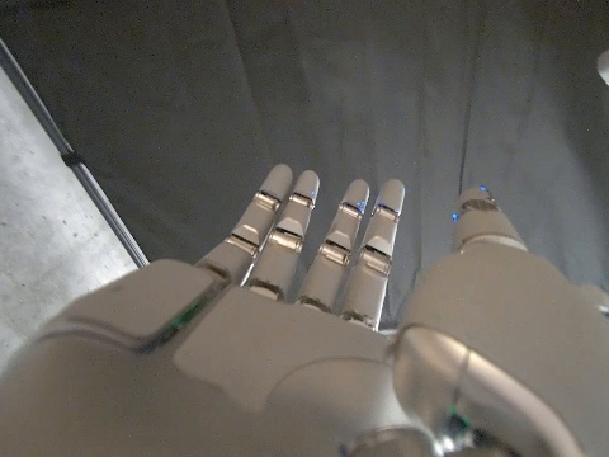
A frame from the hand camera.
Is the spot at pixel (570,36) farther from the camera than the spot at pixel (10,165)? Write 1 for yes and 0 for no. 0
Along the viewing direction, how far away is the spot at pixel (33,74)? The estimated depth of the spot at pixel (33,74) from the camera is 556 mm.
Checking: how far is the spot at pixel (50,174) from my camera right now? The spot at pixel (50,174) lies at roughly 660 mm from the camera.
